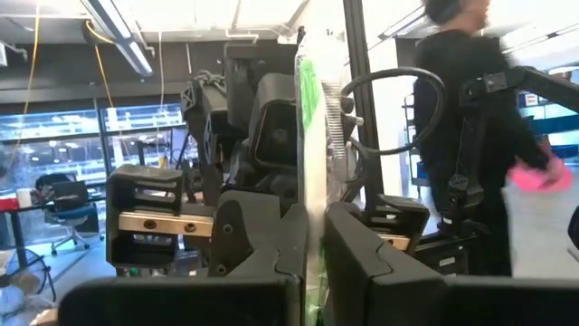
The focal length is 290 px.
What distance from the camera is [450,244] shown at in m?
0.732

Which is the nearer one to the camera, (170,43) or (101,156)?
(101,156)

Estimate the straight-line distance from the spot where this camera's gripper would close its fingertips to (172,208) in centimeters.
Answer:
8.9

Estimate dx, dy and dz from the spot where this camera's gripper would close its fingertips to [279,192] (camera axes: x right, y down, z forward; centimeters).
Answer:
(-1.7, -0.3, 6.5)

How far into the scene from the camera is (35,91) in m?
3.750

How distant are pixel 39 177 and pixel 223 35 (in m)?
3.173

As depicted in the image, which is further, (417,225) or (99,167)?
(99,167)

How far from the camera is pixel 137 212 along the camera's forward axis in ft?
0.497

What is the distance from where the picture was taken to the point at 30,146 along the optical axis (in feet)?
12.053

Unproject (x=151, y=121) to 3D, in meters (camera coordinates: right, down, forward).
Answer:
(-1.991, -0.625, 4.155)

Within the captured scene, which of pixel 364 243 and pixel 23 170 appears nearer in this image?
pixel 364 243

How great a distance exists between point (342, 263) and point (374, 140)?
62.4 cm

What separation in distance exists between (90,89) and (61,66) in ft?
1.450

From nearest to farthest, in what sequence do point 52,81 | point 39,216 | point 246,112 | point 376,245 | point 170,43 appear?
point 376,245 → point 246,112 → point 39,216 → point 52,81 → point 170,43

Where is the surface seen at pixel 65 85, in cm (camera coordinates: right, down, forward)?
(-301.0, -106.7, 386.2)

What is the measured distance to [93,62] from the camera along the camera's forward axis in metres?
4.007

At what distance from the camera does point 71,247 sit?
3.694m

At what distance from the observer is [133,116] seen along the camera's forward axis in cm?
409.1

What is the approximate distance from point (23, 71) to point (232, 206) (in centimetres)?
510.7

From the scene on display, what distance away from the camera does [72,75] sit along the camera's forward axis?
3.904m

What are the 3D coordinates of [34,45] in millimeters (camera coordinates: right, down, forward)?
(-3356, -1568, 3794)

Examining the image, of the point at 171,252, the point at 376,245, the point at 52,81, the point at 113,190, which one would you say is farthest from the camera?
the point at 52,81

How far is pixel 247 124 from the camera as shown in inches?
8.58

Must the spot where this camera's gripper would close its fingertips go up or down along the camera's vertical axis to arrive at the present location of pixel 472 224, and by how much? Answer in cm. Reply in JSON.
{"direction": "down", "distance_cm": 13.2}

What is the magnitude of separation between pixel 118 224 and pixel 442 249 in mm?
762

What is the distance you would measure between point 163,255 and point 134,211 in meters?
0.031

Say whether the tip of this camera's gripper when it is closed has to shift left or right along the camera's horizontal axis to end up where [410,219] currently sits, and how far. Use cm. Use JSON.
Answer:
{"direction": "right", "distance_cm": 6.4}
